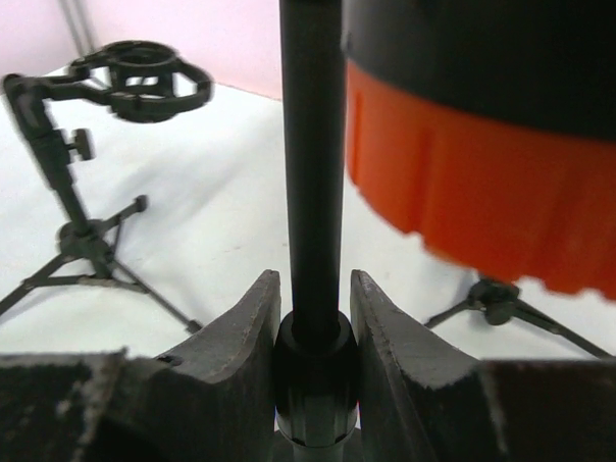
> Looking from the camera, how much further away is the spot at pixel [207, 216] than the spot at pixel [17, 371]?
0.434 m
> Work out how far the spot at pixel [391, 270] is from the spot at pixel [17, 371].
0.398 m
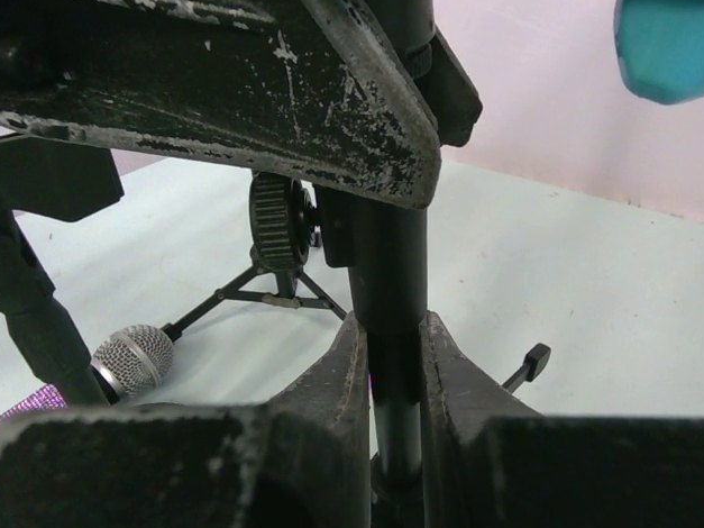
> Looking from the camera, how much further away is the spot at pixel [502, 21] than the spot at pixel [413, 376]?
0.459 m
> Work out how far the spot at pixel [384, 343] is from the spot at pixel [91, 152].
0.146 m
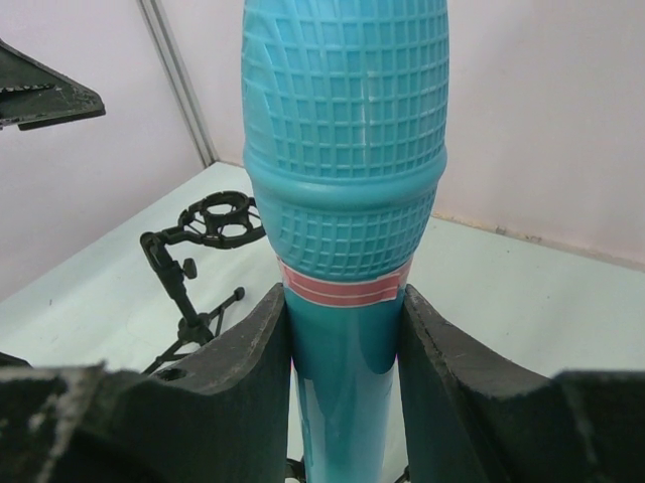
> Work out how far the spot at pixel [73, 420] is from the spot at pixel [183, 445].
0.023 m
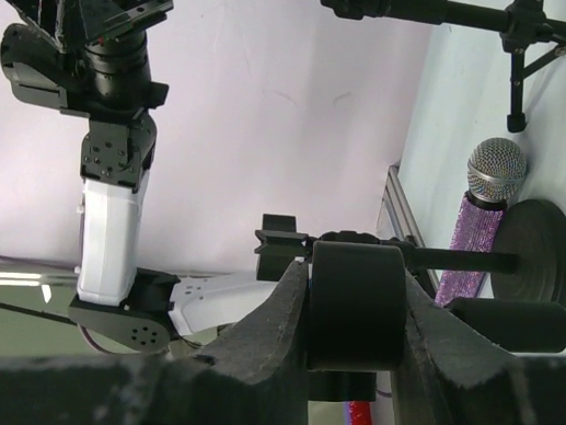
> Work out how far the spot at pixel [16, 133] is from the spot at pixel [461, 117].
0.740 m
